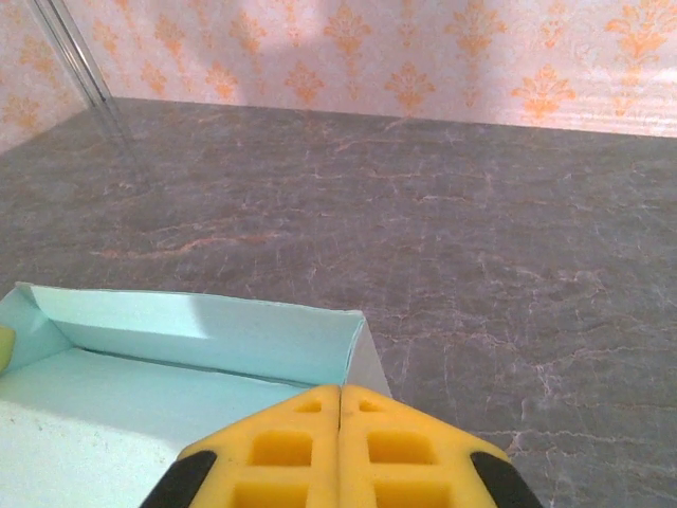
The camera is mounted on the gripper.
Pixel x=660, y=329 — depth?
Around 243 millimetres.
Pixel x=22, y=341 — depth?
Around 160 millimetres.
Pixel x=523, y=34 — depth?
Around 392 millimetres.
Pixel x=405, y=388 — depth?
Around 239 millimetres.
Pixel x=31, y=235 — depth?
Around 426 millimetres.
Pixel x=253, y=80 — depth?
Around 571 millimetres.
